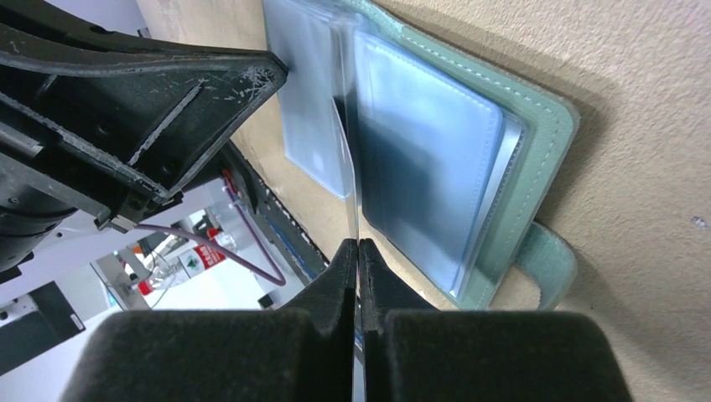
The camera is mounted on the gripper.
How far from the camera would you say the surface at <446, 169> is? Round it. Don't use digits.
Eleven centimetres

How far does the camera sit from the surface at <454, 250>? Round it. Don't use digits.
Thirteen centimetres

What's nearer the camera in this picture, the surface at <614, 344> or the surface at <596, 171>?
The surface at <596, 171>

Can you tell me which is farther away, the surface at <506, 259> or the surface at <103, 123>?
The surface at <103, 123>

Checking: how far is the surface at <295, 156> from my camera right now? Round it. Don't use digits.
Twenty-one centimetres

Distance of the surface at <446, 169> relative to the surface at <103, 123>? Round it. Don't use digits.
Fifteen centimetres

